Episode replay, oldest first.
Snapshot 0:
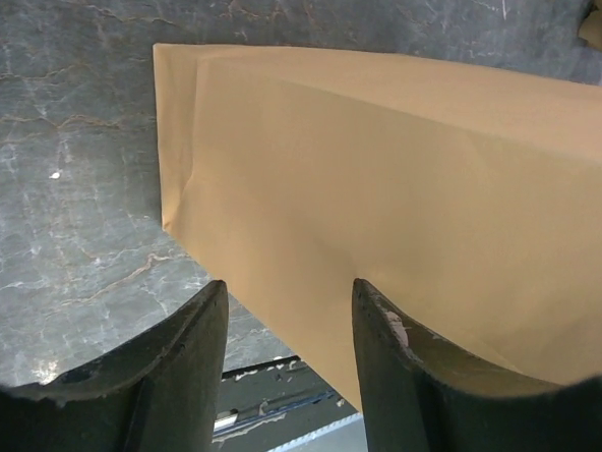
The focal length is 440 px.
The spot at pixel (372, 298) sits 0.12 m from the camera.
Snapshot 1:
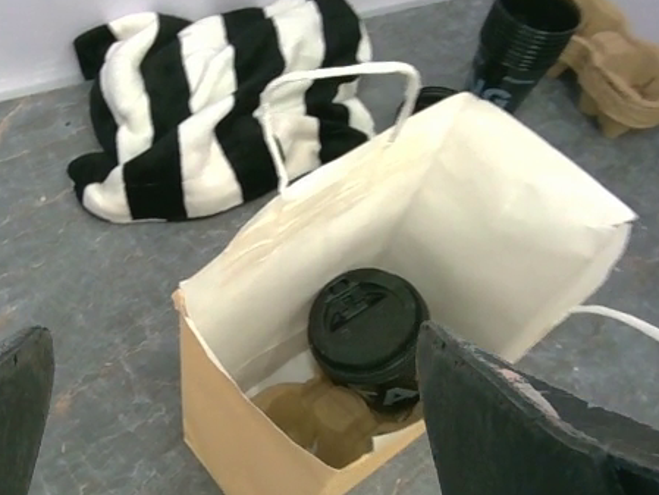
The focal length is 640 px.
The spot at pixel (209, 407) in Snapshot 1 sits 0.36 m from the camera.
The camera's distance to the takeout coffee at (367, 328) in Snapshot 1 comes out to 0.46 m.
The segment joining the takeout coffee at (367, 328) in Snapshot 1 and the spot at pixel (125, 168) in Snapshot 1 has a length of 0.28 m.
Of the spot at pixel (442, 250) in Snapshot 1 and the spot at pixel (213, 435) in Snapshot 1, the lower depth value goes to the spot at pixel (213, 435) in Snapshot 1.
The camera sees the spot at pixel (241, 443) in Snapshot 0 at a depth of 0.43 m.
